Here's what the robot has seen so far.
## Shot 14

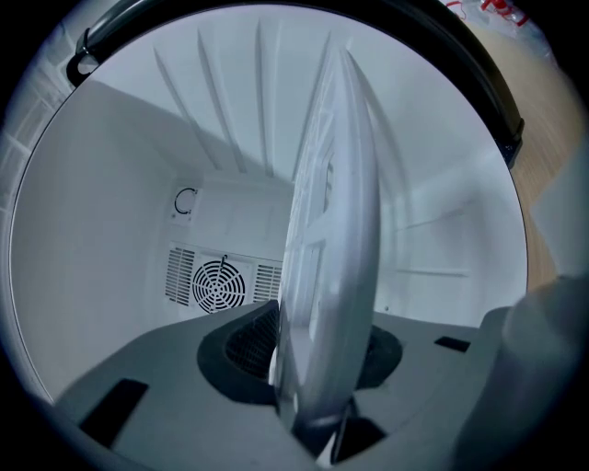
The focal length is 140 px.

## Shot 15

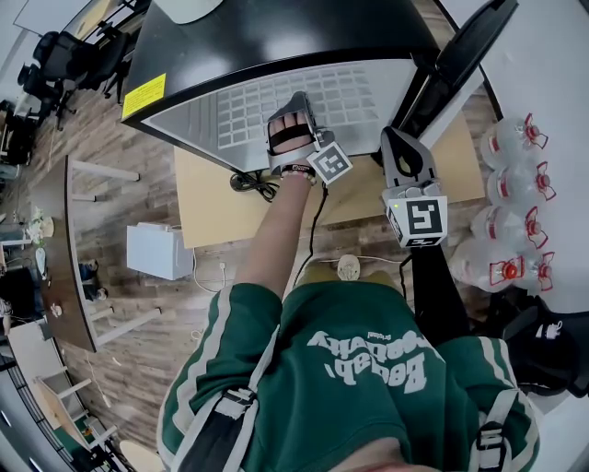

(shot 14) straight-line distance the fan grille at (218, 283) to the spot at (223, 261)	1.3 inches
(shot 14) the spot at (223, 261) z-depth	7.2 inches
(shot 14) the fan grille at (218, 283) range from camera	6.9 inches
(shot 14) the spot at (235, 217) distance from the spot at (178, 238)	4.0 inches
